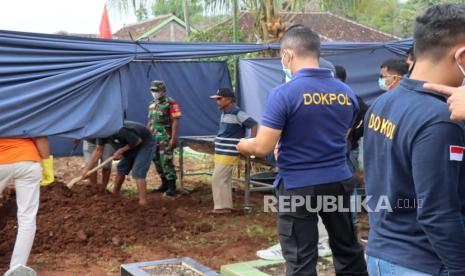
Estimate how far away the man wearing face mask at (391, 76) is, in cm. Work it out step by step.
Endpoints: (390, 58), (390, 89)
True span ≈ 26.3 cm
Span in pixels = 89 - 58 = 31 px
Focal length ≈ 550 px
Depth = focal length * true span / span in pixels = 550 * 26.3 / 31 = 466.6 cm
